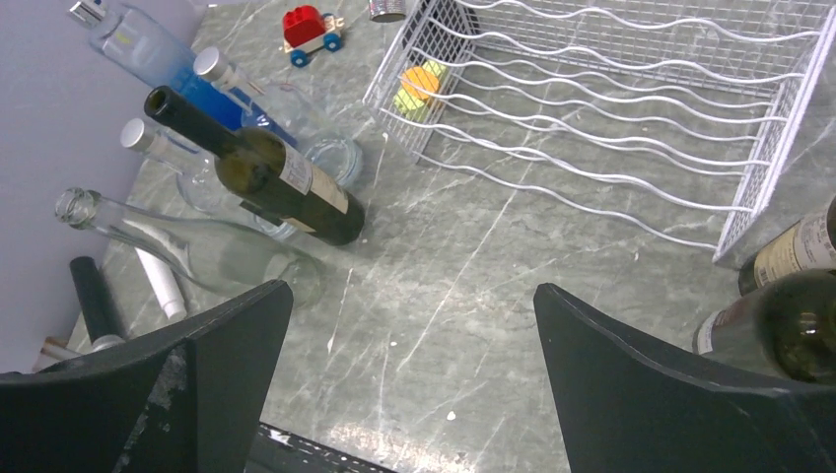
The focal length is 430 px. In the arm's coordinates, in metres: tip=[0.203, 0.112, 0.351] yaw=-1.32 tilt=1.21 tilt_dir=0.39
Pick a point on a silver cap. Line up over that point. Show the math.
Silver cap: at (210, 61)
Where the gripper would land: (533, 347)
Gap right in the picture ≈ -0.260 m
Gap up in the picture ≈ 0.262 m
Picture right, in the arm's axes = (cos(yaw), sin(yaw)) = (cos(-1.32), sin(-1.32)) = (0.248, -0.969)
Picture up, in the arm's axes = (-sin(yaw), cos(yaw)) = (0.969, 0.248)
Move = gap right · picture right + gap up · picture up = -0.260 · (0.248, -0.969) + 0.262 · (0.969, 0.248) = (0.189, 0.317) m
Goal = tip + move = (0.203, 0.112) + (0.189, 0.317) = (0.392, 0.429) m
Distance to move = √(0.189² + 0.317²) = 0.369 m
Lined up before moving (within 0.02 m)? 0.369 ≥ 0.02, so no
